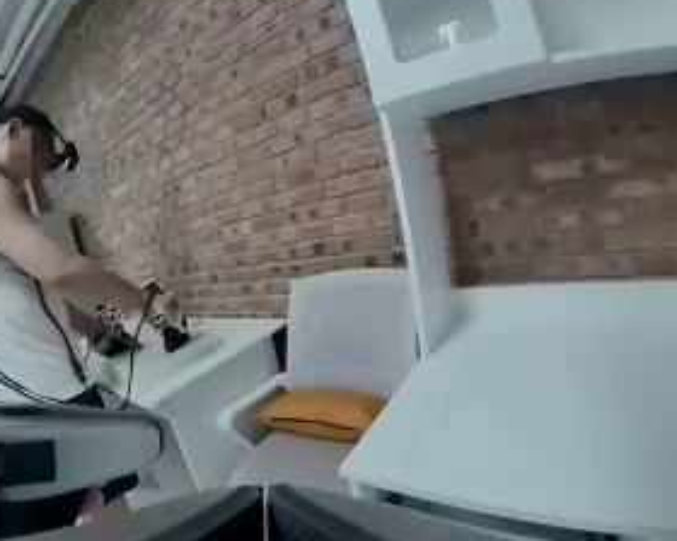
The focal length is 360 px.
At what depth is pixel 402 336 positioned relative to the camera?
3.315 ft

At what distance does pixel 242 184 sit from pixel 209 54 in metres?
0.499

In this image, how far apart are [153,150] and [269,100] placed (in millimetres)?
671

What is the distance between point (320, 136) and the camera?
42.67 inches

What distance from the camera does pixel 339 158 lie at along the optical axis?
1.076 metres

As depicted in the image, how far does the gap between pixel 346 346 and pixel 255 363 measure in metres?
0.308

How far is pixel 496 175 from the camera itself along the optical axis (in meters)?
0.890

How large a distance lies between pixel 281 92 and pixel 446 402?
99.0cm

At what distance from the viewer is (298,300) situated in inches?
47.45

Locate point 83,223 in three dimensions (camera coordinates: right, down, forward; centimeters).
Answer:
(-159.1, -33.8, 197.1)

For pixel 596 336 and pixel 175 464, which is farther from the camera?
pixel 175 464

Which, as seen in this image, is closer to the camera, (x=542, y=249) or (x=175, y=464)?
(x=542, y=249)

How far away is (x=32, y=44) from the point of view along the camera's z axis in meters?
1.576

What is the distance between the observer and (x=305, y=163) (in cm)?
113.2

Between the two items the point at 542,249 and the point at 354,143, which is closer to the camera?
the point at 542,249

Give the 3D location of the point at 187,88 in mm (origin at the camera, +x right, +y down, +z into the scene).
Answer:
(-550, -717, 1267)

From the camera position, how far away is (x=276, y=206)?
1223 millimetres

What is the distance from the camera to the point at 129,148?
1533 millimetres

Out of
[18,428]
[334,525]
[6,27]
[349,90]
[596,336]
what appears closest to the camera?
[334,525]

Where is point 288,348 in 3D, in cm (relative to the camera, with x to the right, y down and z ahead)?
(-16.1, 26.2, 119.4)

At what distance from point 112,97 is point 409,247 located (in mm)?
1655

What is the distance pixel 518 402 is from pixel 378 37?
66.0 cm

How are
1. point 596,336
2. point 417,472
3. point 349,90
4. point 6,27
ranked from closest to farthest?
point 417,472 < point 596,336 < point 349,90 < point 6,27
